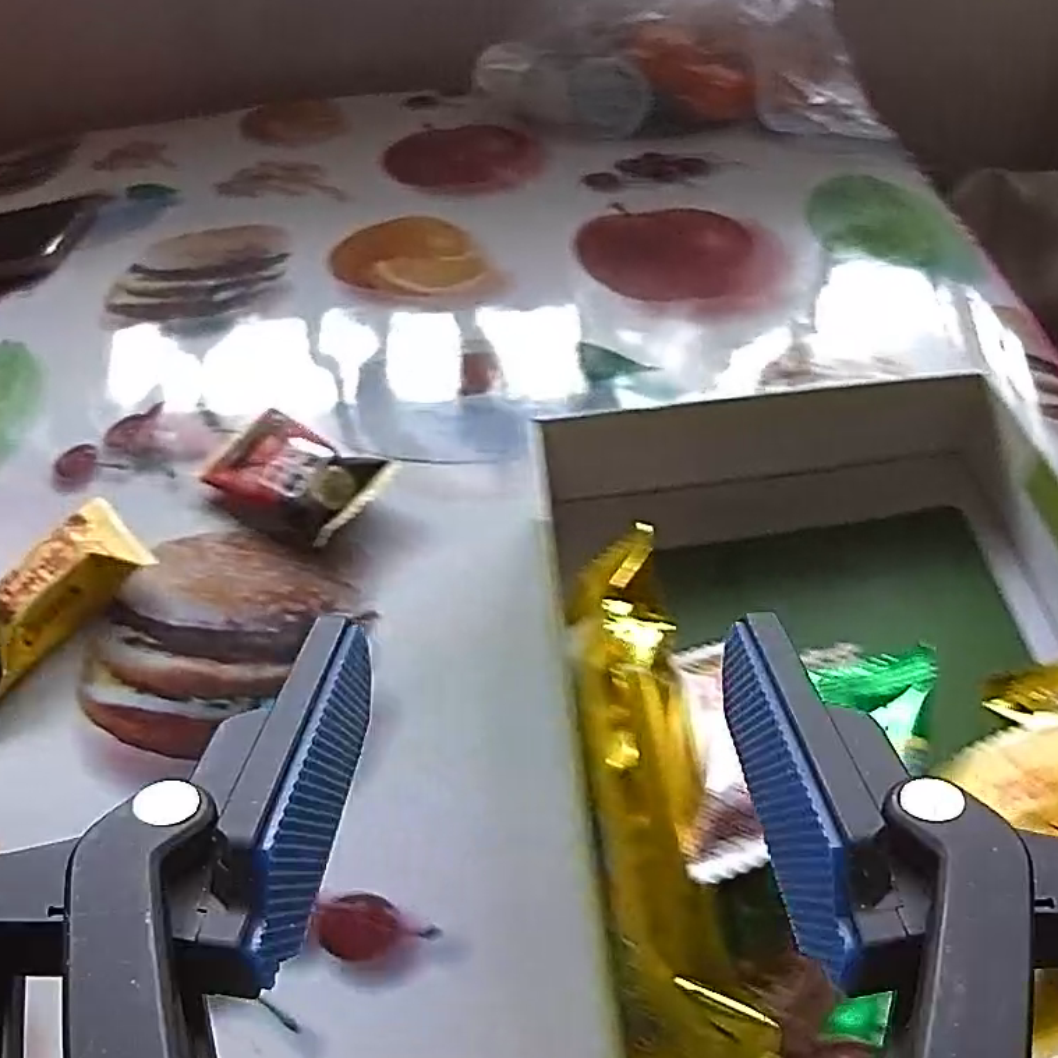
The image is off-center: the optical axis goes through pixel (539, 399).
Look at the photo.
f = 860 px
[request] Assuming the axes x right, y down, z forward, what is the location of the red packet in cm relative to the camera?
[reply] (-7.8, 2.0, 26.3)
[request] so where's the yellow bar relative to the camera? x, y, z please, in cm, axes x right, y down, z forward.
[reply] (-14.5, 5.6, 22.9)
